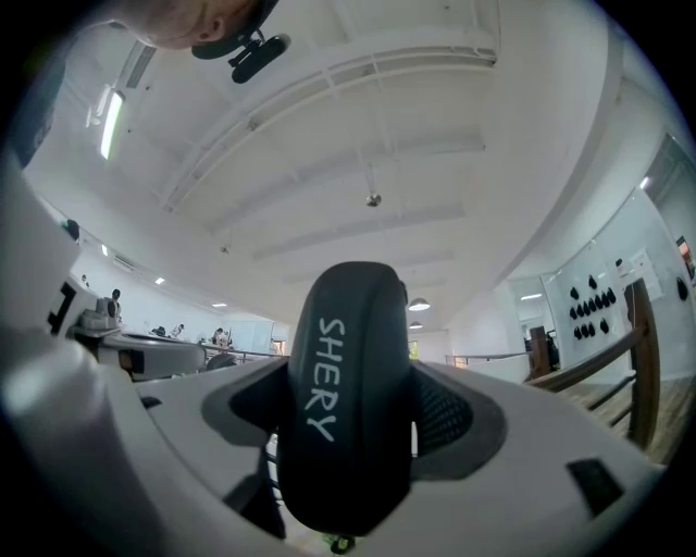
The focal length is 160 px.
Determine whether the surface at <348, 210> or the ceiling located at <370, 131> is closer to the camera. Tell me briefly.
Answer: The ceiling located at <370, 131>, by the look of it.
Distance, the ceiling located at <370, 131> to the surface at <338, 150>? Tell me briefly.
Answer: Approximately 0.52 meters.
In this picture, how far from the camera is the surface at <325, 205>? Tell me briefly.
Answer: 2.95 meters.
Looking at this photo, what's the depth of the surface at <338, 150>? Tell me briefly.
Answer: Roughly 2.00 meters from the viewpoint.
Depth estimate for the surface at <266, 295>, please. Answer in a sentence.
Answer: It's roughly 5.07 meters from the lens.
